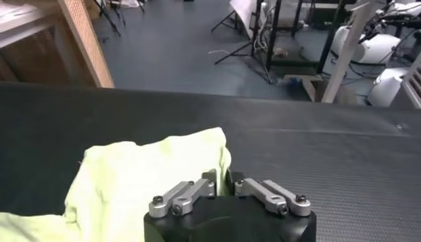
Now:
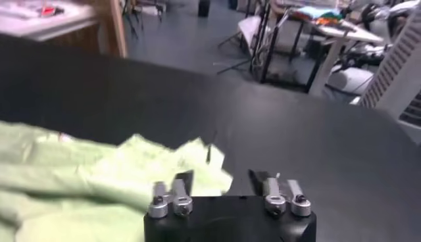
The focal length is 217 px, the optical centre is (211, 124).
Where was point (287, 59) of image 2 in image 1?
[290, 35]
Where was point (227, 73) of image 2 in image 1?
[227, 62]
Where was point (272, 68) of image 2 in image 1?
[275, 48]
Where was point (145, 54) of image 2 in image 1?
[131, 54]
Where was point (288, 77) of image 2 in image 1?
[294, 56]
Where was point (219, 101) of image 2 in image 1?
[253, 168]
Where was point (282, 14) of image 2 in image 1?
out of view
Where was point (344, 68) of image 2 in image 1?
[369, 36]
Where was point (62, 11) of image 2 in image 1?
out of view
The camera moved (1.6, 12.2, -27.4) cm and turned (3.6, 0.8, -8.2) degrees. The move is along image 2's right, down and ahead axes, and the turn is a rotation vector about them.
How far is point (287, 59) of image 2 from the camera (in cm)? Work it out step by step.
In image 1: (290, 35)
Lens distortion: small
Corrected for the turn = (290, 35) rotated by (-3.6, -0.8, 8.2) degrees = (296, 62)
Parallax in x = 296 − 287 = 9 px, too small to triangulate
Depth ≈ 319.1 cm
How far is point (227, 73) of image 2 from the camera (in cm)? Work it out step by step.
In image 1: (227, 62)
Lens distortion: small
Corrected for the turn = (227, 62) rotated by (-3.6, -0.8, 8.2) degrees = (231, 79)
Parallax in y = 79 − 73 = 6 px, too small to triangulate
Depth ≈ 250.4 cm
